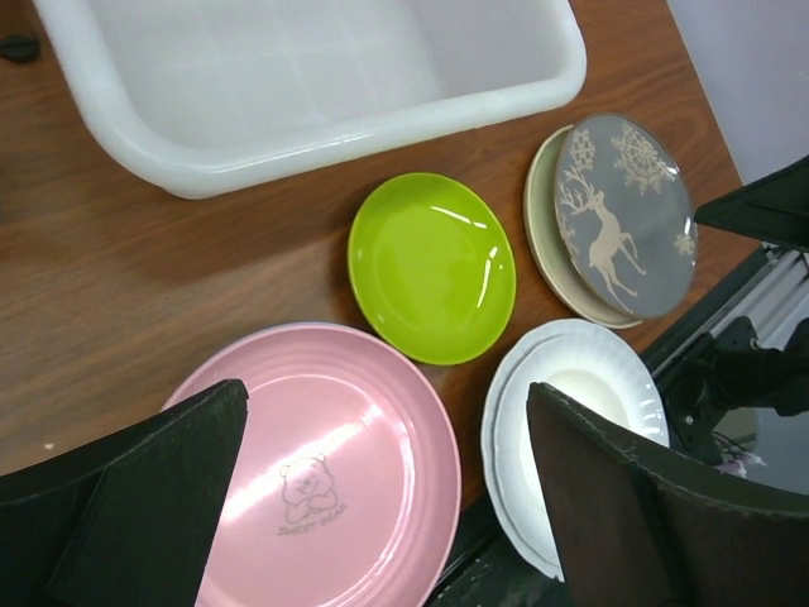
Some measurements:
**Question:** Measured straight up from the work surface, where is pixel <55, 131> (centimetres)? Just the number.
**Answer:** 0.0

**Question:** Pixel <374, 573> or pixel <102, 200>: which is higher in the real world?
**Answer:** pixel <374, 573>

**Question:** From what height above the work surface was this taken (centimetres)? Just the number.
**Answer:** 34.1

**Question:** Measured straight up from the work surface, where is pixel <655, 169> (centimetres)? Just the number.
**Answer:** 2.3

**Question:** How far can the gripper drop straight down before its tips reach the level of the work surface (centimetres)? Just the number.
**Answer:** 20.4

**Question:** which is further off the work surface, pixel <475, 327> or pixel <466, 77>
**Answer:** pixel <466, 77>

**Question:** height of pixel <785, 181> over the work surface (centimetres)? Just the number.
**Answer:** 18.1

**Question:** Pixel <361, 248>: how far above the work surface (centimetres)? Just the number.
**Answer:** 2.1

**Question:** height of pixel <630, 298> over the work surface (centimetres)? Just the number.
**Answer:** 2.3

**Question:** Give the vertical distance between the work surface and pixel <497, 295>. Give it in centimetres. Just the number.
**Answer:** 1.6

